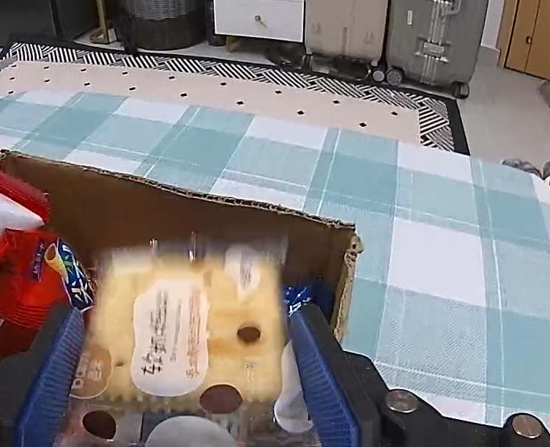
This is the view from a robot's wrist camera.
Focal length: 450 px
Seen from the camera, the teal-and-white checked tablecloth at 460,247 lies at a depth of 330 millimeters.
In this image, the depth of the spot at 411,377 is roughly 249 millimeters.
The distance separating the teal-and-white checked tablecloth at 460,247 and the spot at 547,203 is roughly 136 millimeters.
The spot at 229,291 and the spot at 411,377 sit about 175 millimeters from each other.
The camera is separated from the spot at 441,243 by 332 millimeters.
Straight-line distance, the spot at 261,35 to the spot at 67,138: 1360 millimeters.
From where the picture was taken, the spot at 261,35 is about 1618 millimeters away.
The camera's distance to the spot at 67,138 comes out to 424 millimeters.
